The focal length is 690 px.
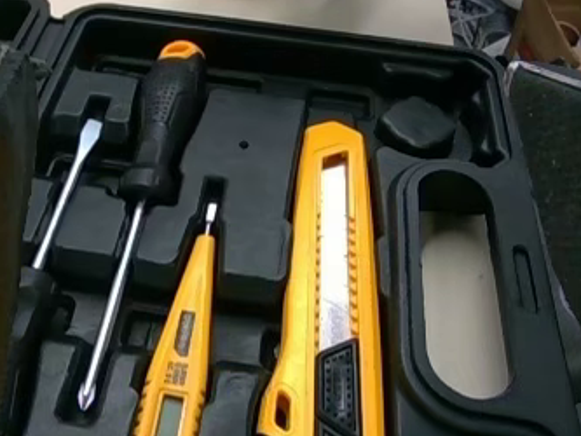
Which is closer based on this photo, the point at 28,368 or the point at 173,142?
the point at 28,368

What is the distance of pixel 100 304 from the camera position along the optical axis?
22.4 centimetres

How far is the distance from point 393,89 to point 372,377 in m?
0.131

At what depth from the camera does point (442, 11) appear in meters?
0.369

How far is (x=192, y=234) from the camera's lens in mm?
235

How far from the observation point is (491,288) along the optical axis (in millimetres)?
244

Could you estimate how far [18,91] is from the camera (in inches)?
3.26

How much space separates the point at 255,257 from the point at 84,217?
0.201 ft

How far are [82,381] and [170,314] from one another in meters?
0.033

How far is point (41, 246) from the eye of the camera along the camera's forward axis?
22.6 cm

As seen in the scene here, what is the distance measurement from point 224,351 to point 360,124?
0.381 ft

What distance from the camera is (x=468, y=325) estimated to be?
0.238 m

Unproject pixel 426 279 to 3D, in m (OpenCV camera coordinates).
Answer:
(0.048, 0.022, 0.254)

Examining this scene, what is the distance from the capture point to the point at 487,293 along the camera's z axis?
243 mm

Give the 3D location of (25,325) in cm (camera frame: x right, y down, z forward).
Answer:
(-8.0, 3.2, 20.5)

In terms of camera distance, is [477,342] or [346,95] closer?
[477,342]

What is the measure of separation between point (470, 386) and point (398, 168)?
80mm

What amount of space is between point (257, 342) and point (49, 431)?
6.7 cm

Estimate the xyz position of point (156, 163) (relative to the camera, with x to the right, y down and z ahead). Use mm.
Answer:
(-49, -20, 246)

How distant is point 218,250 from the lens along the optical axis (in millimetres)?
231

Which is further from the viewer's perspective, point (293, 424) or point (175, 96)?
point (175, 96)
